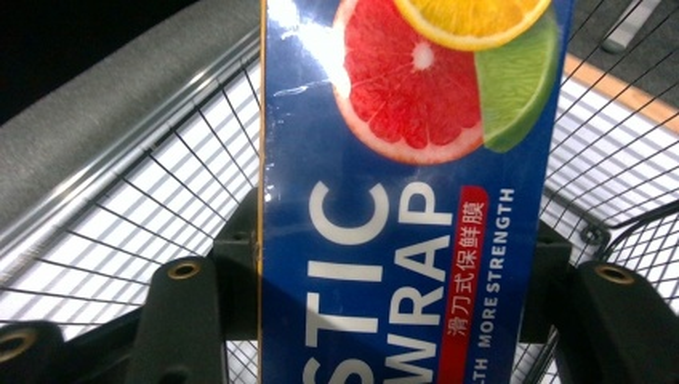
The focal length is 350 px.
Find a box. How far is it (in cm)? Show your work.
Pixel: (409, 120)
Endpoints: (261, 192), (540, 192)
Size in pixels = 540 - 261 = 279 px
Real size: about 4.6 cm
Depth = focal length * real size / size in pixels = 350 * 4.6 / 279 = 5.8 cm
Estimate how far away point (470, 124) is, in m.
0.054
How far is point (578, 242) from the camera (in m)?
0.261
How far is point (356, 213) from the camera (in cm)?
5.8
